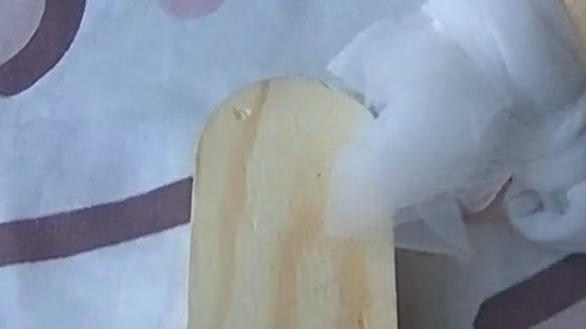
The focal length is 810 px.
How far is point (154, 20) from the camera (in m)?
0.219
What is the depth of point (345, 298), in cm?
15.4
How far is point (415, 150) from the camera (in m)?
0.158
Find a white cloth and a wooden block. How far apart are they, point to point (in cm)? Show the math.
White cloth: at (484, 100), depth ≈ 16.4 cm
Wooden block: at (291, 311), depth ≈ 15.3 cm
Gap in the image plane ≈ 5.8 cm
Depth gap = 16.4 − 15.3 = 1.1 cm
Total distance = √(gap in the image plane² + depth gap²) = √(5.8² + 1.1²) = 5.9 cm
